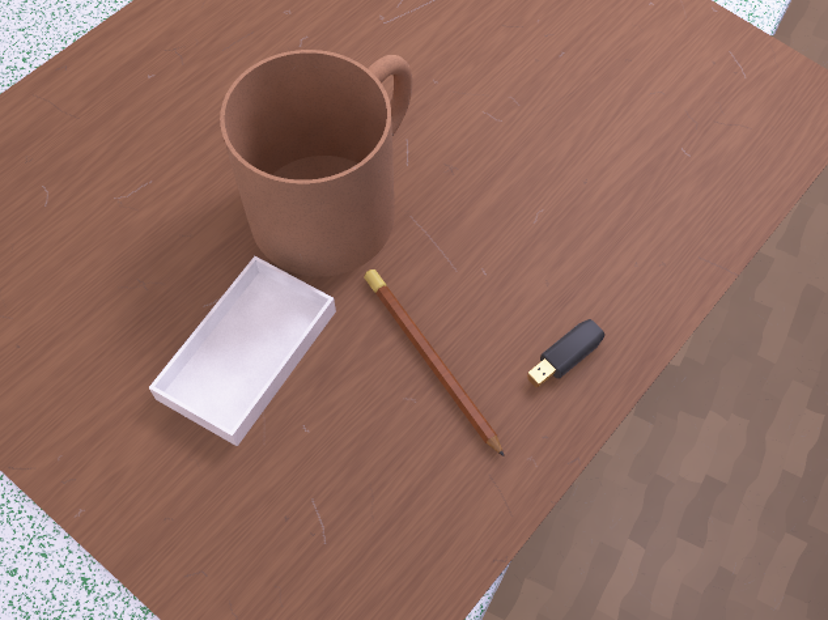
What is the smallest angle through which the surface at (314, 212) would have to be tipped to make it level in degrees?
90
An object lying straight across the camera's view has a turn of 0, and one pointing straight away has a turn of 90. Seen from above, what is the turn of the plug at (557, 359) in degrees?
40
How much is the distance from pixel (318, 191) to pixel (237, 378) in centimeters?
10.7
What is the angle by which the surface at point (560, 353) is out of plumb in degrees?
89
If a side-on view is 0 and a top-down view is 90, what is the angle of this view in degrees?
62
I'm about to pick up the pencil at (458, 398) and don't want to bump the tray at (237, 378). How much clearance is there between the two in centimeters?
2.2
